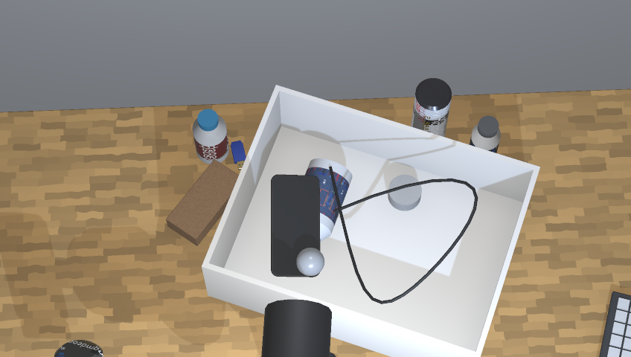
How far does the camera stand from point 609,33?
2.761m

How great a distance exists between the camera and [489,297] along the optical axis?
2.057 meters

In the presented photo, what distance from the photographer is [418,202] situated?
6.932 ft

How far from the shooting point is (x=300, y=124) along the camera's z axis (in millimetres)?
2143

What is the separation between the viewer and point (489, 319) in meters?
1.921

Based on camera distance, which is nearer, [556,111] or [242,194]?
[242,194]

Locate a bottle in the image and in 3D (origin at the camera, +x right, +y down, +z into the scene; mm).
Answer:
(210, 137), at (-153, -61, 2076)

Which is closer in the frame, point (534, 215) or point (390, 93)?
point (534, 215)

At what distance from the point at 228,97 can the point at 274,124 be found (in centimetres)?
84.1

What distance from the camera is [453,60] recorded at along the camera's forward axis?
283.6cm

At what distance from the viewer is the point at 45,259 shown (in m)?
2.087

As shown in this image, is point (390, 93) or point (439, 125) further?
point (390, 93)

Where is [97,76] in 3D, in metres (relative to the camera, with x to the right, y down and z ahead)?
(-0.438, -0.204, 2.840)

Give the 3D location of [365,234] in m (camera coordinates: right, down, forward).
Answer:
(0.074, 0.083, 2.098)

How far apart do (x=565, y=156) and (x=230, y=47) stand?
2.753 ft

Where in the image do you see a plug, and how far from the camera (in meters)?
(238, 153), 2.147 meters

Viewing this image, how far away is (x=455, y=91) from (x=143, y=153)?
98.5 centimetres

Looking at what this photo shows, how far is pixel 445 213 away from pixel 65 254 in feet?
1.859

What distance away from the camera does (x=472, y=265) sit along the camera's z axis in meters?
2.078
